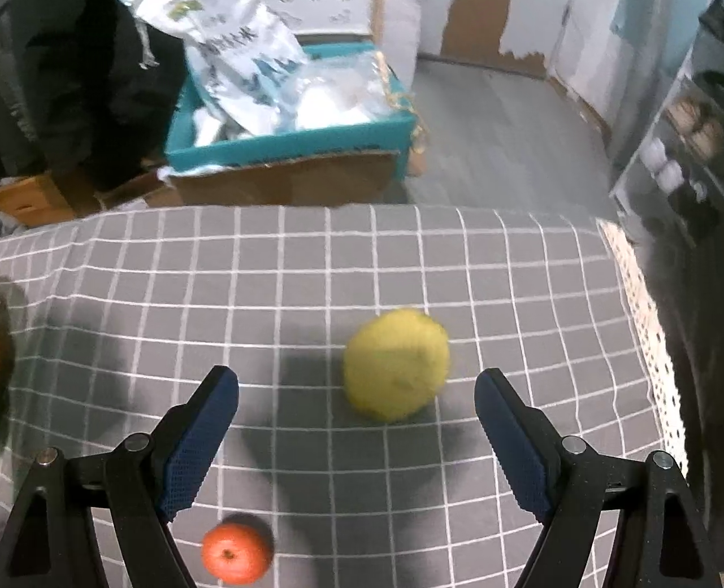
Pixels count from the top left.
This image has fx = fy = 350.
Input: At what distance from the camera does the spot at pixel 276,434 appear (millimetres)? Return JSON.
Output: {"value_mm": 237}
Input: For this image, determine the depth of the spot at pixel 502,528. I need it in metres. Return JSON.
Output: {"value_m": 0.202}
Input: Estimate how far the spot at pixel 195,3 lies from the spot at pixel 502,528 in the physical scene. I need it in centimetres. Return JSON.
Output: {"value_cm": 67.6}
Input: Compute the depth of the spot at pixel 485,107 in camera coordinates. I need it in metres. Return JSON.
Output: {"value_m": 1.129}
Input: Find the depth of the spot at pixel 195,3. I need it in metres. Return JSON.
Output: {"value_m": 0.314}
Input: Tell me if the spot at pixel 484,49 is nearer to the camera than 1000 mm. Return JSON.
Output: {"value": false}
